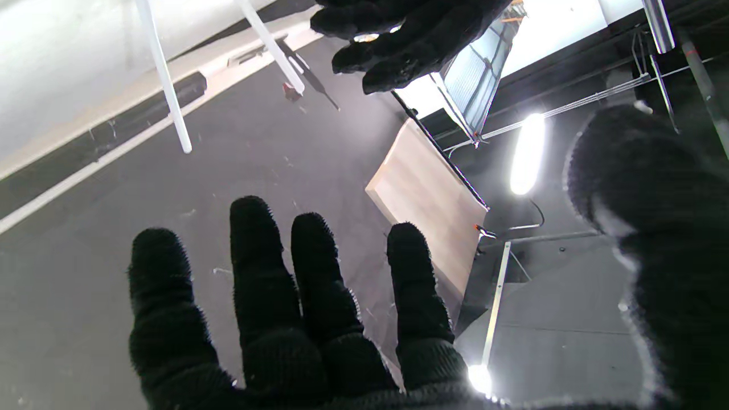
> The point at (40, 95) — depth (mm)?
Approximately 388 mm.
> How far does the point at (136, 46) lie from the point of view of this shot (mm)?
That's 476 mm.
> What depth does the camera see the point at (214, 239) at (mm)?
Roughly 643 mm.
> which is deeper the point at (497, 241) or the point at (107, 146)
Farther: the point at (497, 241)
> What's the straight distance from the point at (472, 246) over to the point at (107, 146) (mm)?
My estimate is 1258 mm.
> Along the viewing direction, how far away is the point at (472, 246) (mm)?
The camera is 1341 mm from the point at (472, 246).
